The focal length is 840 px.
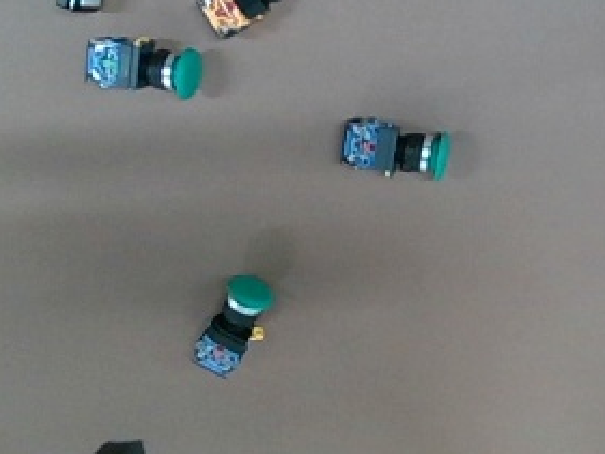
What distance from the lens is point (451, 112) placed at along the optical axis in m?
0.632

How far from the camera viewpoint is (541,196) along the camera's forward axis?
2.093ft

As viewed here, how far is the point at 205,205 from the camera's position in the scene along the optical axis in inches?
27.21

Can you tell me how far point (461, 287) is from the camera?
0.672 m

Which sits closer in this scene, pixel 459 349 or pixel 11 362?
pixel 459 349

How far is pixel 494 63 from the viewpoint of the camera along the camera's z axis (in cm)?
61.5

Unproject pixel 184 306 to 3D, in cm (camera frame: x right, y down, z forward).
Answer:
(-9.4, 6.4, 72.0)

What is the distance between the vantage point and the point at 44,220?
2.364 feet

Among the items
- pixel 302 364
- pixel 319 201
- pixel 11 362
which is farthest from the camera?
pixel 11 362

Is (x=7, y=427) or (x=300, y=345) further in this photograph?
(x=7, y=427)

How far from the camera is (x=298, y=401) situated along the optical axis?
2.385 ft

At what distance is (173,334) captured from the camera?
0.730 meters

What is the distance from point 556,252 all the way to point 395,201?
0.446ft

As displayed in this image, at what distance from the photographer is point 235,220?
0.690 m

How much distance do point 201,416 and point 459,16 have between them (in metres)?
0.400

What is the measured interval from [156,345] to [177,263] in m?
0.076

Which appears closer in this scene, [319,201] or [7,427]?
[319,201]

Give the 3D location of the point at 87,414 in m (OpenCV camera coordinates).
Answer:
(-0.178, 0.157, 0.766)

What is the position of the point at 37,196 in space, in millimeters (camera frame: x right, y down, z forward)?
(-209, -26, 715)

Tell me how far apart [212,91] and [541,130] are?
0.258m

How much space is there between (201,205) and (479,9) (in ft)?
0.884

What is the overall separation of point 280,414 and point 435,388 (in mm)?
133

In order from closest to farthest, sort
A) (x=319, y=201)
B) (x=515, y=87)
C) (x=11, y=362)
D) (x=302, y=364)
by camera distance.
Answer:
(x=515, y=87) → (x=319, y=201) → (x=302, y=364) → (x=11, y=362)
